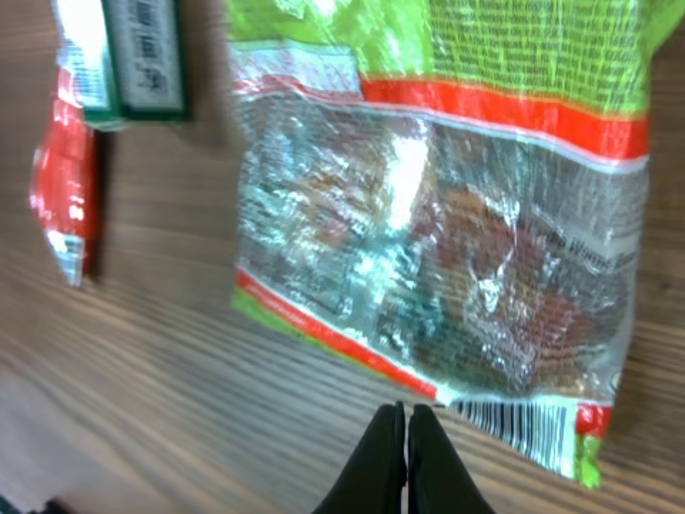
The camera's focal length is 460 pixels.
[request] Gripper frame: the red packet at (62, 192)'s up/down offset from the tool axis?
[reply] Up by 0.005 m.
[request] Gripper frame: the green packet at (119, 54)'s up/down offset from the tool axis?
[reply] Up by 0.068 m.
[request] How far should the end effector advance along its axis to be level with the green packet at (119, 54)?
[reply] About 0.109 m.
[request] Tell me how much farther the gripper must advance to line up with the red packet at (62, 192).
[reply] About 0.150 m.
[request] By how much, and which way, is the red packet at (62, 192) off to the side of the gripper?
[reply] Left by 0.174 m.
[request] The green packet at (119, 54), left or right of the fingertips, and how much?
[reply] Left by 0.104 m.
